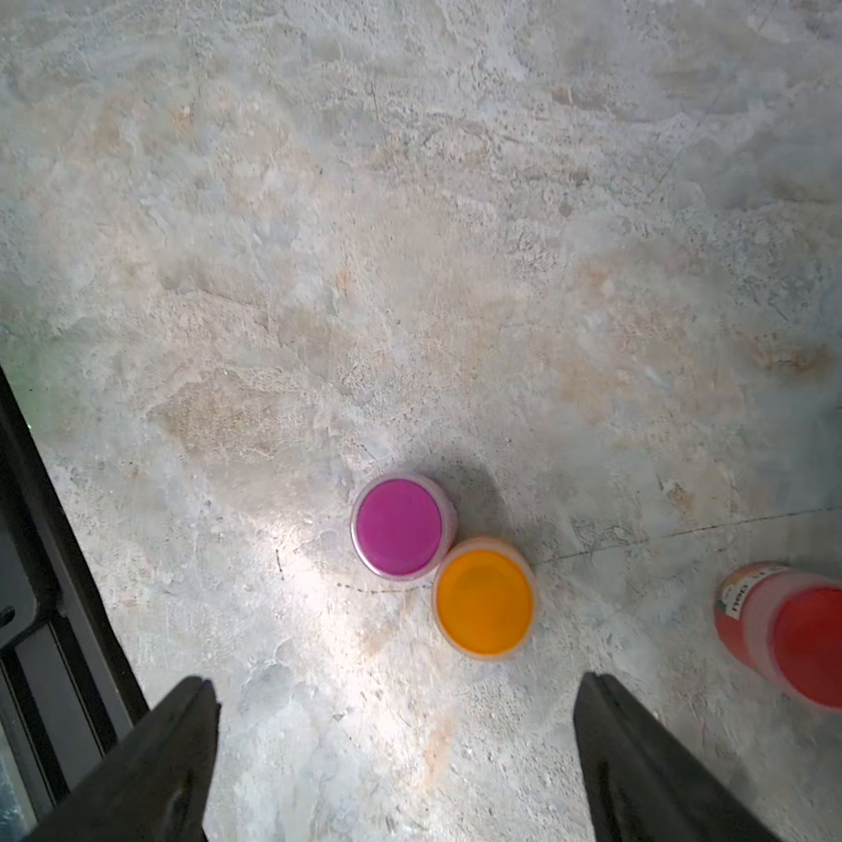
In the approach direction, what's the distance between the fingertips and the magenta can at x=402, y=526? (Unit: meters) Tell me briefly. Around 0.065 m to go.
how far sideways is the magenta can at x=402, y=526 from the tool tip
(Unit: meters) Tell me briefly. Just about 0.004 m to the right.
